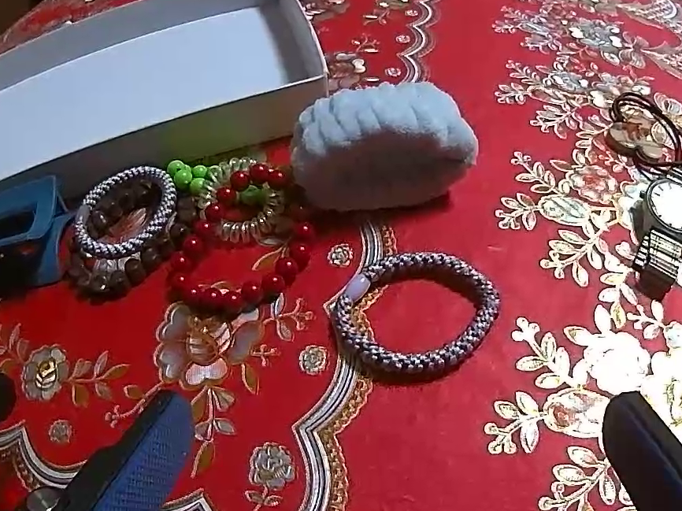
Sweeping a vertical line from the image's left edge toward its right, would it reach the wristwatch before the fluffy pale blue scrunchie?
No.
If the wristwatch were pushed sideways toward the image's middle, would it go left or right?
Left.
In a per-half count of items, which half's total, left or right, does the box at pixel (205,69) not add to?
Right.
